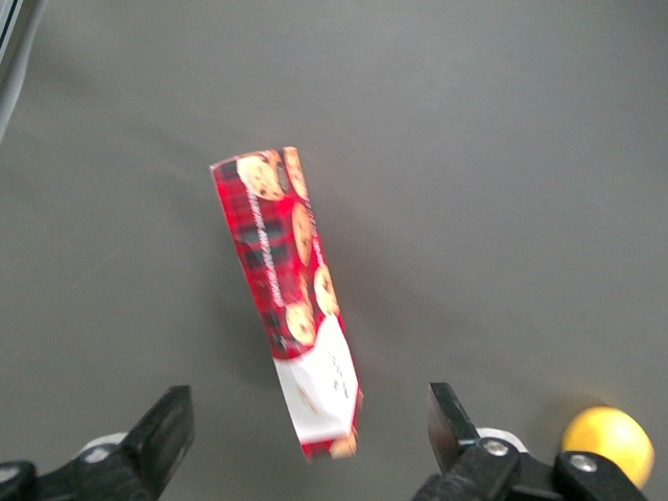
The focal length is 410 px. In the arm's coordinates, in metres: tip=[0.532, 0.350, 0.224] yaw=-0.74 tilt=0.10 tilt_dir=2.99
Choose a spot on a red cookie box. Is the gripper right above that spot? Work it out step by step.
Red cookie box: at (292, 292)
Going straight down, the gripper lands at: (342, 259)
Error right in the picture ≈ -0.029 m
Error up in the picture ≈ -0.002 m
Picture right, in the arm's axes = (cos(yaw), sin(yaw)) = (cos(-0.74), sin(-0.74)) = (0.738, -0.674)
Picture up, in the arm's axes = (-sin(yaw), cos(yaw)) = (0.674, 0.738)
Move = error right × picture right + error up × picture up = -0.029 × (0.738, -0.674) + (-0.002) × (0.674, 0.738) = (-0.023, 0.018) m
New position = tip + move = (0.532, 0.350) + (-0.023, 0.018) = (0.509, 0.368) m
Distance to move = √((-0.023)² + 0.018²) = 0.029 m
Lined up (within 0.02 m)? 0.029 ≥ 0.02, so no
